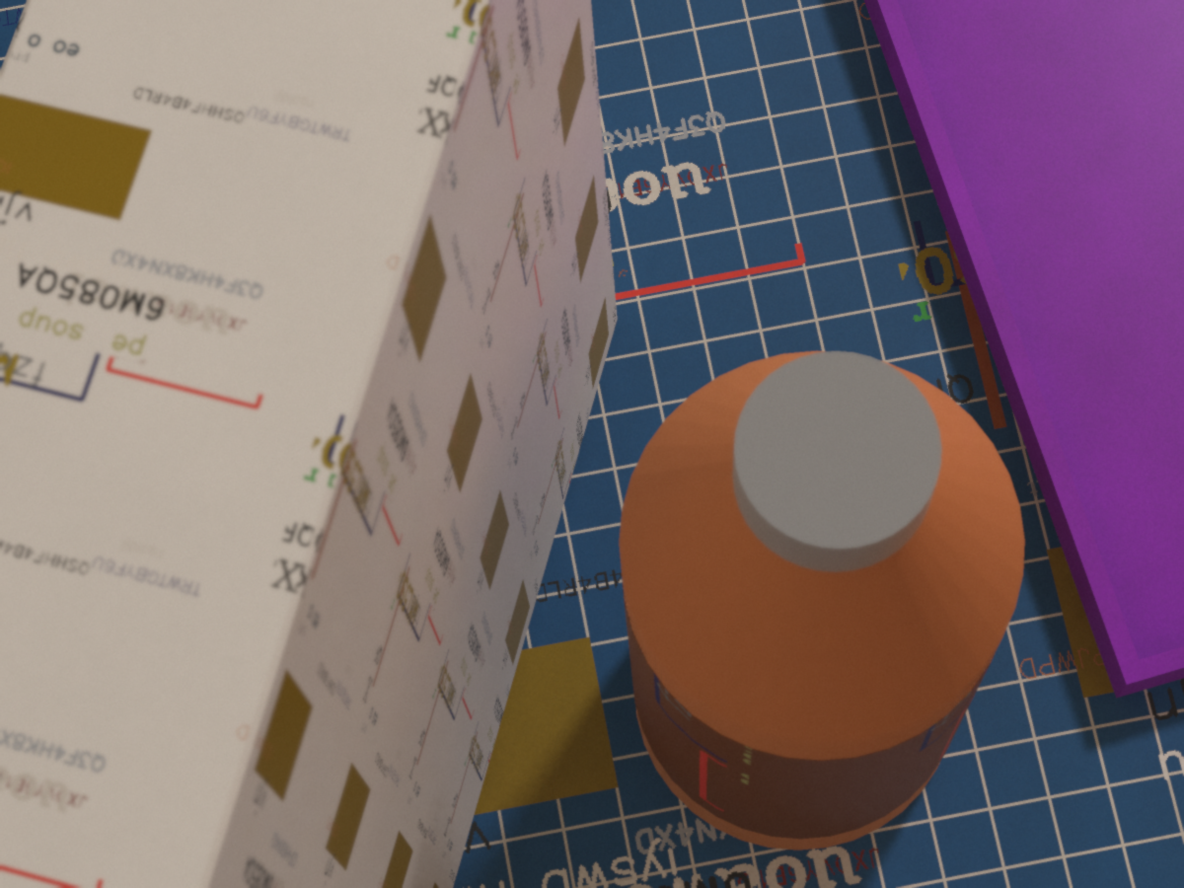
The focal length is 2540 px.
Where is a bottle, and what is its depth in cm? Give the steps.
Pixel: (813, 592)
Edge pixels: (625, 617), (1021, 581)
Apparent size = sqrt((1021 - 625)^2 + (617 - 581)^2) = 398 px
True size ≈ 6.4 cm
Distance from the camera = focal length * true size / apparent size = 2540 * 6.4 / 398 = 40.8 cm
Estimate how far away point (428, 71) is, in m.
0.33
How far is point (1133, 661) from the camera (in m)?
0.51
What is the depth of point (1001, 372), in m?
0.54
